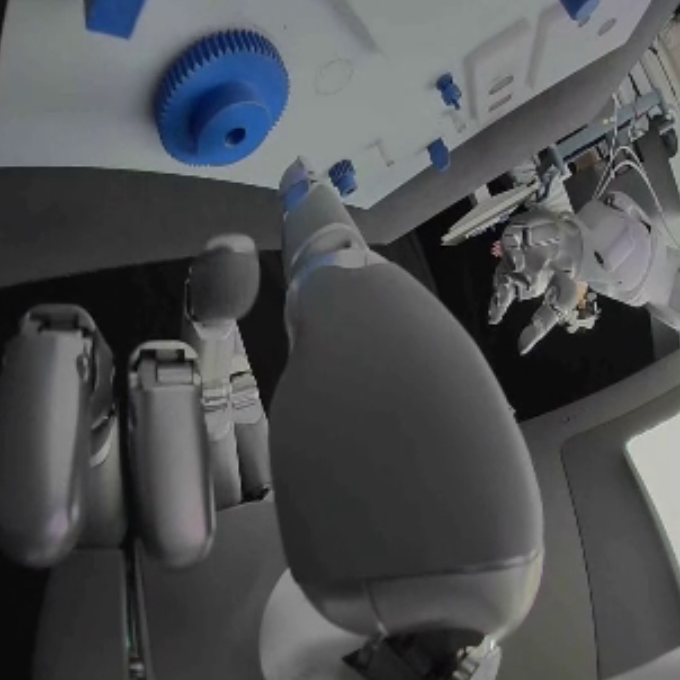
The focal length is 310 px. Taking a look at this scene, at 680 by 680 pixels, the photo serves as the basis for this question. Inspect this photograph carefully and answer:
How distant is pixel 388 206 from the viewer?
1.471 ft

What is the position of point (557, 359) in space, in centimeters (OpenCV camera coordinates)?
(198.9, 15.6, 242.9)

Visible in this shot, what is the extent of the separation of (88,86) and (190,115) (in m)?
0.041

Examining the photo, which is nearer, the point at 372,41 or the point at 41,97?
the point at 41,97

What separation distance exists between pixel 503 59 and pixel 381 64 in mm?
106

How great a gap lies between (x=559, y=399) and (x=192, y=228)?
320.7 centimetres

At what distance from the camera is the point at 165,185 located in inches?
5.87

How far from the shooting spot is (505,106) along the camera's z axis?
0.851 feet

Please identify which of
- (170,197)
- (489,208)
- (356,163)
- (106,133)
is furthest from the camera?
(489,208)

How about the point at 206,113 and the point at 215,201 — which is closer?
the point at 206,113

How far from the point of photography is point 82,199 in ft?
0.372

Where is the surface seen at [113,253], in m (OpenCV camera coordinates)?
(-0.164, -0.051, 0.177)

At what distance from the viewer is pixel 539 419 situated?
254.3 centimetres

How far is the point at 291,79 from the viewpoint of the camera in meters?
0.124

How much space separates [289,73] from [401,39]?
63 millimetres

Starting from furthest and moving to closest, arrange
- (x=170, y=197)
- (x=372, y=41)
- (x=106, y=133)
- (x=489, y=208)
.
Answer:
(x=489, y=208), (x=170, y=197), (x=372, y=41), (x=106, y=133)

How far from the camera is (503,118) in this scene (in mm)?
310

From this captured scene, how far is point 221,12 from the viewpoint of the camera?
0.247 ft

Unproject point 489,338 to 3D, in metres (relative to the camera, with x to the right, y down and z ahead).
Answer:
(1.397, 0.002, 2.683)

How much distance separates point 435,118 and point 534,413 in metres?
3.067

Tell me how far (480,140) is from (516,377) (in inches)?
109.11

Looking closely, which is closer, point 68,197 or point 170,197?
point 68,197

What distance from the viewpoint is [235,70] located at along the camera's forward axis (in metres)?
0.089
